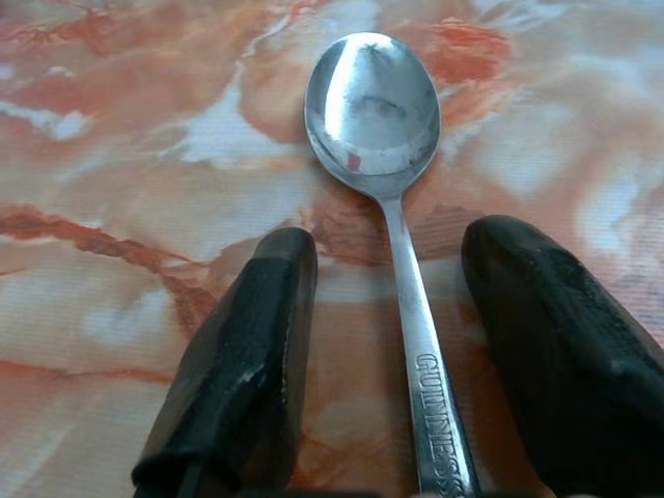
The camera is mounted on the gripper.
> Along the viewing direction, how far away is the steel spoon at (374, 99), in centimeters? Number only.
12.8
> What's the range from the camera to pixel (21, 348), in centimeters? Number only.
10.8
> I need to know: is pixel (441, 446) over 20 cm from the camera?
nope
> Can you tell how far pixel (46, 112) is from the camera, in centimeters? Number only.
17.1
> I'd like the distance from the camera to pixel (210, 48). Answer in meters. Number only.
0.184
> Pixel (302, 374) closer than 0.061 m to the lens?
nope
